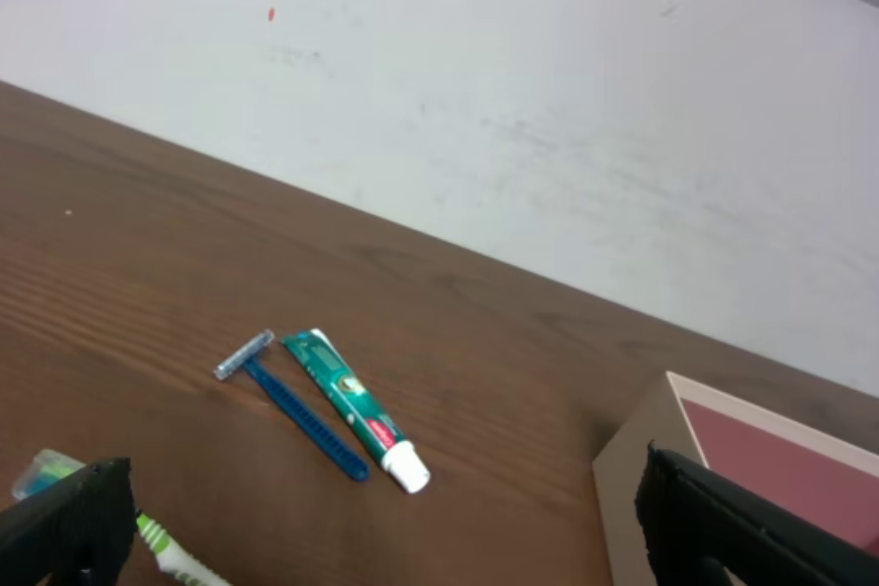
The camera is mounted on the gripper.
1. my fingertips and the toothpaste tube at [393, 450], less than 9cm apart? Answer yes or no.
no
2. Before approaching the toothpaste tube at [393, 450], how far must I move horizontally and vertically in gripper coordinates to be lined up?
right by 0.9cm; down by 14.3cm
